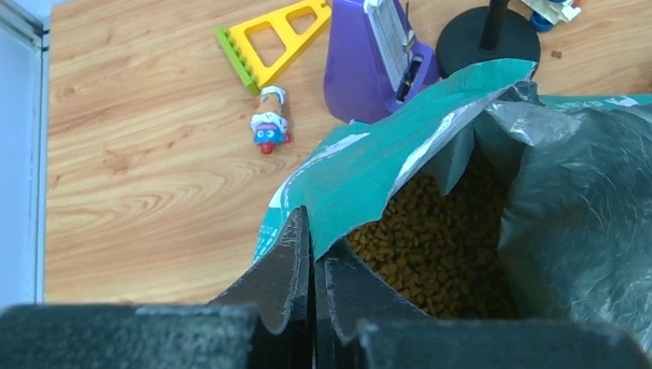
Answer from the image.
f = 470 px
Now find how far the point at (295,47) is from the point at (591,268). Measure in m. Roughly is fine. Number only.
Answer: 0.46
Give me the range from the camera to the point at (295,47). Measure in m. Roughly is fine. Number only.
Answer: 0.55
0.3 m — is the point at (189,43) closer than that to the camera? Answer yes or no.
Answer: no
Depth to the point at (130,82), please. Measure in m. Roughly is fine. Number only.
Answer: 0.60
